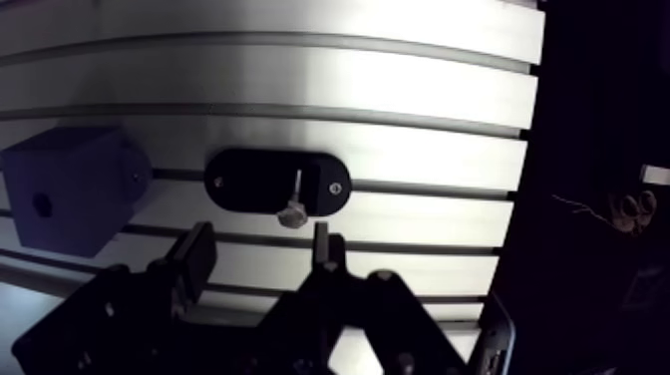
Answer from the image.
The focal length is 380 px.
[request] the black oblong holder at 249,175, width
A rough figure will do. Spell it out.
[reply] four centimetres
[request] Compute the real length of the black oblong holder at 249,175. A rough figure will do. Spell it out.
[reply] ten centimetres
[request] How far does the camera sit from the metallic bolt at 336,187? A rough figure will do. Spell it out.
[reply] twenty-six centimetres
